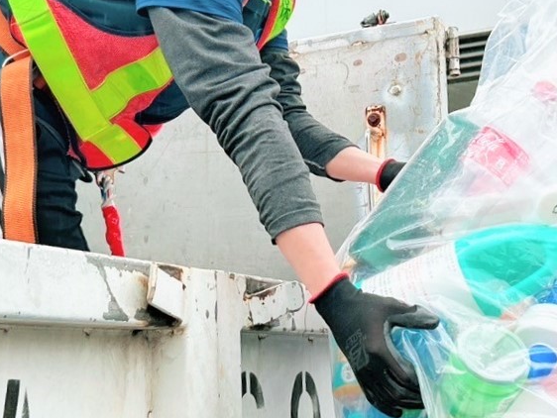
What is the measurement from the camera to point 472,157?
1601mm

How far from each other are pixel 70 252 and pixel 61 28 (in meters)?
0.73

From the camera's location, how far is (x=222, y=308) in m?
1.55

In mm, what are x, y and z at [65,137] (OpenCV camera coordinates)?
(-406, -137, 2049)

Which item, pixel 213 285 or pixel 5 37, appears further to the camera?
pixel 5 37

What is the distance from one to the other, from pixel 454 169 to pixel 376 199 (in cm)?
70

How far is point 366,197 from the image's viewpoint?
2414 mm

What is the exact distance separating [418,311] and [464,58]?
18.8 feet

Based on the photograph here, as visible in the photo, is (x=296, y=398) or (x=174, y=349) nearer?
(x=174, y=349)

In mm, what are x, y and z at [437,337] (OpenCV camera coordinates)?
(214, 173, 1442)

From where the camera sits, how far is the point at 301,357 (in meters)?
1.93

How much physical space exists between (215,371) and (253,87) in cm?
44

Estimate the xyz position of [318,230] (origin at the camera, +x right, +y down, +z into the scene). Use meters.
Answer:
(0.06, 0.03, 1.55)

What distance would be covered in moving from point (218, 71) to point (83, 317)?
1.73ft

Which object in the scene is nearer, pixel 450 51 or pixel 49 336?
pixel 49 336

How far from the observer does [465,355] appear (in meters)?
1.40

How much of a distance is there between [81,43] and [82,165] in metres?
0.34

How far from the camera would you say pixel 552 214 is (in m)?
1.50

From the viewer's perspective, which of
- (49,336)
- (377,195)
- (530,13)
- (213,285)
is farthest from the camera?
(377,195)

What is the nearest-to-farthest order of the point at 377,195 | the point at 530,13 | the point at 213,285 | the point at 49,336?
the point at 49,336 < the point at 213,285 < the point at 530,13 < the point at 377,195

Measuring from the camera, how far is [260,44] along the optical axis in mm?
2163

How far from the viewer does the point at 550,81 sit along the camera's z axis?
1.64m

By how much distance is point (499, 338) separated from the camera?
4.60 ft
